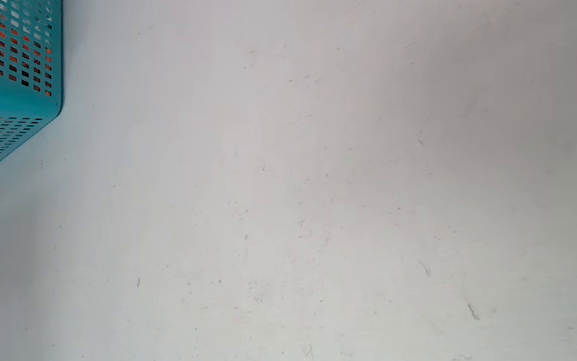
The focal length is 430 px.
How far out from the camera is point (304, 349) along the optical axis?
27.5cm

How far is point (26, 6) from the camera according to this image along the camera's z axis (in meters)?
0.516

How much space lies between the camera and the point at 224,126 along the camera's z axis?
1.163ft

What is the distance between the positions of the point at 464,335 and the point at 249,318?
152 millimetres

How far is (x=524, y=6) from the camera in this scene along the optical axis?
0.224 metres

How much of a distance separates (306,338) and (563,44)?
0.704 feet

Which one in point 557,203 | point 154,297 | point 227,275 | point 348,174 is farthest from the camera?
point 154,297

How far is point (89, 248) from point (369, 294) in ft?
1.060

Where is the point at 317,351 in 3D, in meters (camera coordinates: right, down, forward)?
(0.019, 0.103, 0.270)

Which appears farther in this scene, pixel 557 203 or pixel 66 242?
pixel 66 242

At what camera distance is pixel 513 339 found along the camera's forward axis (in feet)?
0.664

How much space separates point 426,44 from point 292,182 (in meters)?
0.121

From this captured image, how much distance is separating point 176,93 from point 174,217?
0.107 meters

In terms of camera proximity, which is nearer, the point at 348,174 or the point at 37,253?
the point at 348,174

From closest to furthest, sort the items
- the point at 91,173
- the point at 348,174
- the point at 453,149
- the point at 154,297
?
the point at 453,149, the point at 348,174, the point at 154,297, the point at 91,173

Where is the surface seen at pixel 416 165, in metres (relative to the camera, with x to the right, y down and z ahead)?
(0.076, -0.008, 0.248)

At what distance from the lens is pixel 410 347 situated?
0.764ft

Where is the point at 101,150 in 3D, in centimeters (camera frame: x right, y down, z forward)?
(-19.6, -2.9, 46.6)

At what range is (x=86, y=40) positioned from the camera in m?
0.524

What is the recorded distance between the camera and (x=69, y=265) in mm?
472

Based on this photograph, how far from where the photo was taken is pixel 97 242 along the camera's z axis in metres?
0.444

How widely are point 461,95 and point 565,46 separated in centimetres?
5.4

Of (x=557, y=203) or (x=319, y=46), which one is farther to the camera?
(x=319, y=46)
